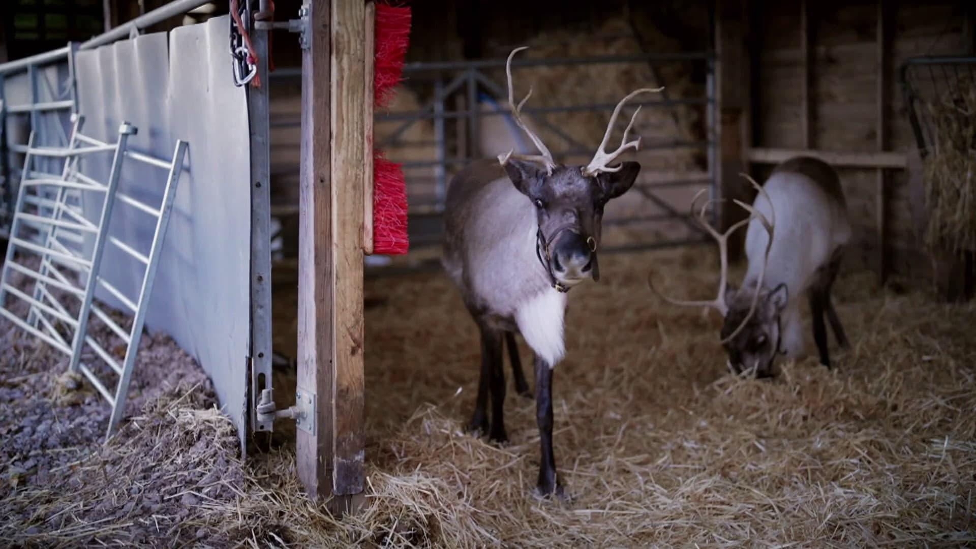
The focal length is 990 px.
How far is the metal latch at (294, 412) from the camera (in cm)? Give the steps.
Edges: (255, 410), (315, 410)
Real size ~ 23.1 cm
Size in the image = 315 - 255 = 60 px
Depth = focal length * real size / size in the image = 990 * 23.1 / 60 = 381.1 cm
